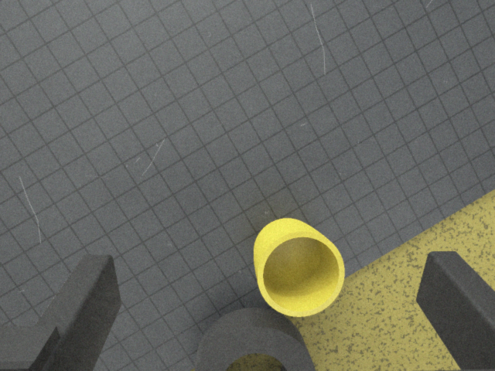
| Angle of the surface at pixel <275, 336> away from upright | 90° |
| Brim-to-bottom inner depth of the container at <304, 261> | 1.0 inches |
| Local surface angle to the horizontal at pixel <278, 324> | 90° |
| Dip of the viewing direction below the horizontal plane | 82° |
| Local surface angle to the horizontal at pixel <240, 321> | 90° |
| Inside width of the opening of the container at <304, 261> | 1.2 inches |
